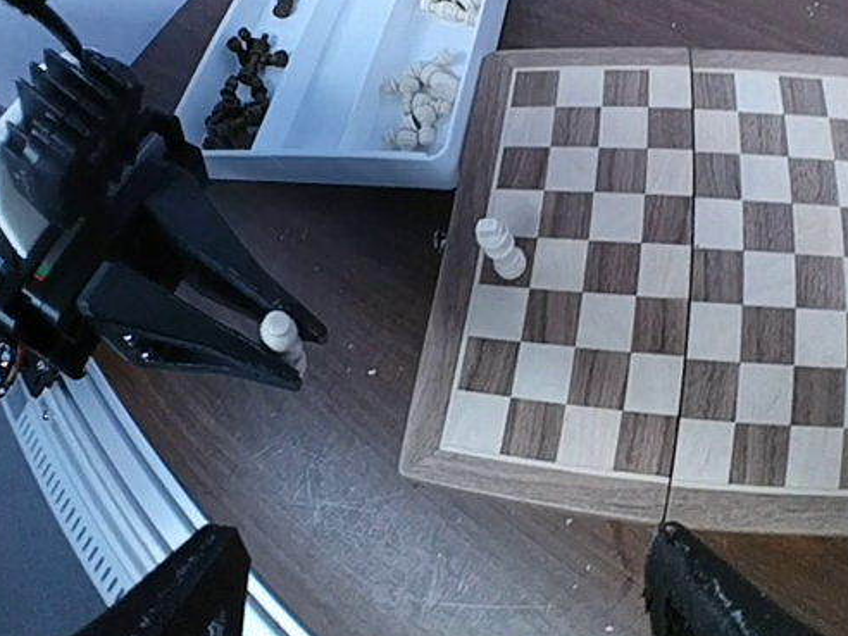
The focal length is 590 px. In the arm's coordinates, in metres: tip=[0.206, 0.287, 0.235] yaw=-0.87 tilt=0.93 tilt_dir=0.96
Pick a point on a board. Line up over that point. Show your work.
Board: pixel (704, 357)
Spot straight below the gripper: (581, 531)
Offset right in the picture ≈ 0.073 m
Offset up in the picture ≈ 0.080 m
Picture right, in the arm's axes = (cos(yaw), sin(yaw)) = (cos(-0.87), sin(-0.87)) = (0.645, -0.764)
Picture up, in the arm's axes = (-sin(yaw), cos(yaw)) = (0.764, 0.645)
Move = offset right × picture right + offset up × picture up = 0.073 × (0.645, -0.764) + 0.080 × (0.764, 0.645) = (0.108, -0.004) m
New position = tip + move = (0.206, 0.287) + (0.108, -0.004) = (0.314, 0.283) m
Length of the move = √(0.108² + (-0.004)²) = 0.108 m
Lined up before moving (within 0.02 m)? 0.108 ≥ 0.02, so no
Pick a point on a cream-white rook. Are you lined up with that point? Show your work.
Cream-white rook: pixel (493, 233)
Spot straight below the gripper: (581, 531)
Offset right in the picture ≈ -0.021 m
Offset up in the picture ≈ 0.143 m
Picture right, in the arm's axes = (cos(yaw), sin(yaw)) = (cos(-0.87), sin(-0.87)) = (0.645, -0.764)
Picture up, in the arm's axes = (-sin(yaw), cos(yaw)) = (0.764, 0.645)
Move = offset right × picture right + offset up × picture up = -0.021 × (0.645, -0.764) + 0.143 × (0.764, 0.645) = (0.096, 0.108) m
New position = tip + move = (0.206, 0.287) + (0.096, 0.108) = (0.302, 0.395) m
Length of the move = √(0.096² + 0.108²) = 0.144 m
Lined up (within 0.02 m)? 0.144 ≥ 0.02, so no
